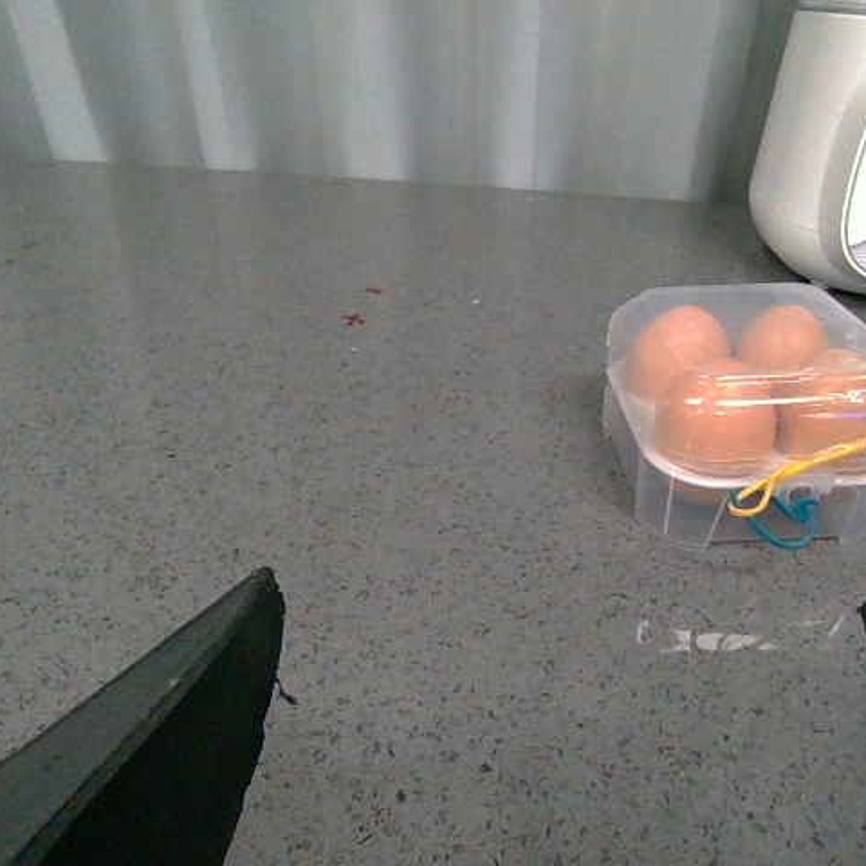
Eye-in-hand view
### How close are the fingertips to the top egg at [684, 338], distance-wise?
20 cm.

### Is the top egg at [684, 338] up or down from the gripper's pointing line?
You'd move down.

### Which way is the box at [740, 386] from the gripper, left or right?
Looks like right.

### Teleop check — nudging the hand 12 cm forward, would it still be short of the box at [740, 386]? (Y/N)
Y

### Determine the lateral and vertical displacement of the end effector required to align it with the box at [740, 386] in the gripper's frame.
Move 7 cm to the right and 4 cm down.

